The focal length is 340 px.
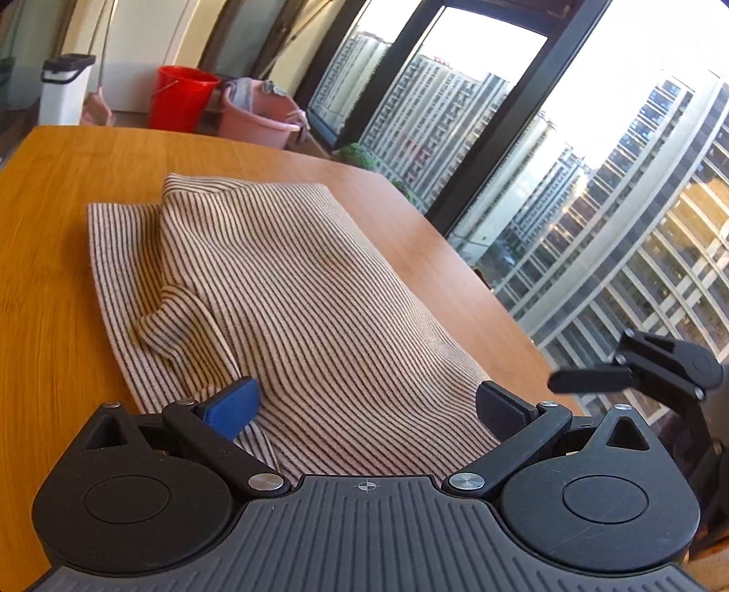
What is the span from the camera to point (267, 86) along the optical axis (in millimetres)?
1453

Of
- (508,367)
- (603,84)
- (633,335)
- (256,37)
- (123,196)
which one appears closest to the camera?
(633,335)

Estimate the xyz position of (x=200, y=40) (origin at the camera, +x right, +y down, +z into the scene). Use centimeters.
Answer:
(-86.7, -137.9, 123.2)

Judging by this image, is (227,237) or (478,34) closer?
(227,237)

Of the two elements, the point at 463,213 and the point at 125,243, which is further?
the point at 463,213

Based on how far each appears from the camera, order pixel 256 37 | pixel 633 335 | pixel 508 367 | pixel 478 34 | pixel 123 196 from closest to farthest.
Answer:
pixel 633 335, pixel 123 196, pixel 508 367, pixel 478 34, pixel 256 37

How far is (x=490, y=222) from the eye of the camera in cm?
101.2

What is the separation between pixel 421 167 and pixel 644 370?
1.183m

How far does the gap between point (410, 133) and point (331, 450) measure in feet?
4.331

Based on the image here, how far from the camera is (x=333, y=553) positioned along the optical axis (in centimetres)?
4.4

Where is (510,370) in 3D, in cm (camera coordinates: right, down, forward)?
(12.8, 6.1, 27.6)

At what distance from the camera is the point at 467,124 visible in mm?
1019

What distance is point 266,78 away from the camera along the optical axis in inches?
62.47

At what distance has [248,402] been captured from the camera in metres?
0.118

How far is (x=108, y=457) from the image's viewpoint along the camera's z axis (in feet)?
0.181

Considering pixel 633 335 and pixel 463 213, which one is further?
pixel 463 213

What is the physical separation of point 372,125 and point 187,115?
0.883 meters

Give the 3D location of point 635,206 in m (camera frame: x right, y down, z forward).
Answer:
(0.721, -0.255, 0.668)

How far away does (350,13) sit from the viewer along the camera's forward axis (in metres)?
1.412

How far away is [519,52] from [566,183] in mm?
495

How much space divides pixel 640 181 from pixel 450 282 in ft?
2.549

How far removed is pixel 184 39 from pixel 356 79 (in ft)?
3.173

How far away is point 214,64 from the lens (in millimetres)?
1389
